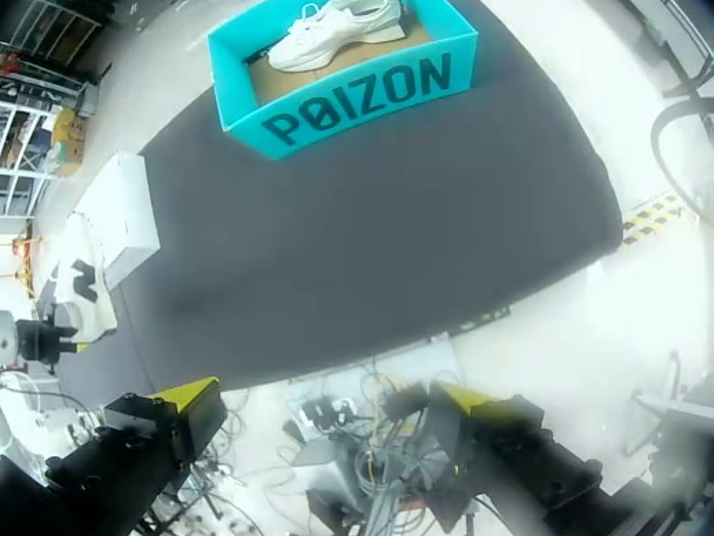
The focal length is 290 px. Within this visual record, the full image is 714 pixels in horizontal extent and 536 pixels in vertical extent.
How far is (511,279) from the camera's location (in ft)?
1.43

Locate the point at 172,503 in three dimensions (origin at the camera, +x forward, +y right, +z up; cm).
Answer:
(123.7, -127.5, -170.2)

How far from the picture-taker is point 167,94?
155.8cm

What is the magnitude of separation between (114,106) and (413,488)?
3.68 meters

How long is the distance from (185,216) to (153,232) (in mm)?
114

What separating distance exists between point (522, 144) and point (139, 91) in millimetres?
2818

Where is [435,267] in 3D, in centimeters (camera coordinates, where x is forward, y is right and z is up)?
(46.5, 12.8, 0.2)

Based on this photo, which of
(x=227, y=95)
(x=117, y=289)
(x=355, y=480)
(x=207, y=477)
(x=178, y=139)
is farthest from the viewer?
(x=207, y=477)

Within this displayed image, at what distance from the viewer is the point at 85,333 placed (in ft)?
1.28

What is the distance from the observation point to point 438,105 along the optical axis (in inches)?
17.73

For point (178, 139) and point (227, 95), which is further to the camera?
point (178, 139)

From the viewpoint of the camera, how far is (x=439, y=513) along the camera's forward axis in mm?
730

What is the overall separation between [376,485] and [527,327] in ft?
3.02

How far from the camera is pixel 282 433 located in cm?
138.0

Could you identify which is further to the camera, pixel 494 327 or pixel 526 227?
pixel 494 327

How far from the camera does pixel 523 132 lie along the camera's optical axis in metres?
0.42

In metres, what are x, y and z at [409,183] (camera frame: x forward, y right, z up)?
(0.469, 0.089, 0.141)

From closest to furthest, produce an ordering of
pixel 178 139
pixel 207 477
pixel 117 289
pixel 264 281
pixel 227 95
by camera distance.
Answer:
pixel 227 95, pixel 264 281, pixel 178 139, pixel 117 289, pixel 207 477

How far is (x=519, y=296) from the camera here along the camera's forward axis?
1.422 ft

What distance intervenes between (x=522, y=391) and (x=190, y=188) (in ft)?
4.85

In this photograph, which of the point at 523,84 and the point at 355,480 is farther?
the point at 355,480

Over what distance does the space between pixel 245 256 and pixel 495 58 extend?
649mm

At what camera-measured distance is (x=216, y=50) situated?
396 mm
